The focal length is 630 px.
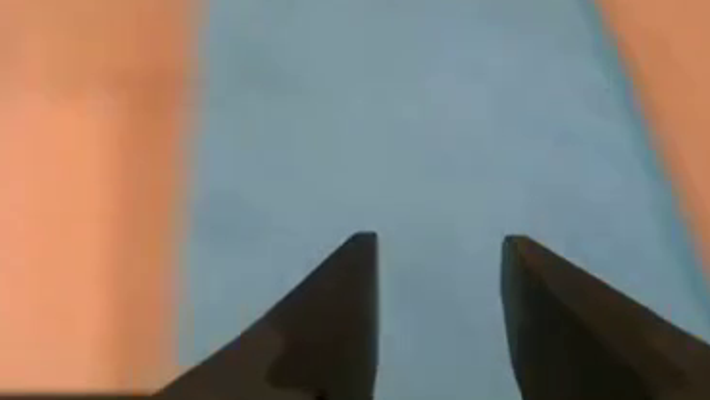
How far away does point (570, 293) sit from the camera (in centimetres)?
7.9

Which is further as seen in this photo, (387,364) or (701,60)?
(701,60)

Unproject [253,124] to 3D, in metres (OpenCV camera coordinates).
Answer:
(-0.035, -0.027, 0.218)

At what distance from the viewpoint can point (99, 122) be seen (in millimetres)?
229

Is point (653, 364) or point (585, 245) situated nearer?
point (653, 364)

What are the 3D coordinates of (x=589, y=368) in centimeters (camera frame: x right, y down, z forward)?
(2.7, 1.9, 7.0)

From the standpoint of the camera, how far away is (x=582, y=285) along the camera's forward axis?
8.1 centimetres

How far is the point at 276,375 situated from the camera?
0.061 metres

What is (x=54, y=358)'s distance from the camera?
0.187 meters

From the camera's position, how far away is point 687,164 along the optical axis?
0.604 ft

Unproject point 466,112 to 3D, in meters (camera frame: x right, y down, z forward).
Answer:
(0.038, -0.029, 0.206)

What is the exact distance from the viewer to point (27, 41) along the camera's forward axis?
25.8 cm

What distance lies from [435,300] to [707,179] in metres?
0.089

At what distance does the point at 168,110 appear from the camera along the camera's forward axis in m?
0.227

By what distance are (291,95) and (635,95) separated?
0.385ft

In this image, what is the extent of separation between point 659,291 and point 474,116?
78 millimetres

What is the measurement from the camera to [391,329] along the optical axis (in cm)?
17.4

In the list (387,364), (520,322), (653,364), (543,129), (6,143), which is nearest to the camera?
(653,364)

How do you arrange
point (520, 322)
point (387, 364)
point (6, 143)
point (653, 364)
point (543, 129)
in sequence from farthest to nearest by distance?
point (6, 143)
point (543, 129)
point (387, 364)
point (520, 322)
point (653, 364)

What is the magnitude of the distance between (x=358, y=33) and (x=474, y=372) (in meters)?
0.130

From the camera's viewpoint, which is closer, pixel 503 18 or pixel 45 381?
pixel 45 381

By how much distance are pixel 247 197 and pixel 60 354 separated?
7.0cm

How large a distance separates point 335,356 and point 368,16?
19.1 centimetres
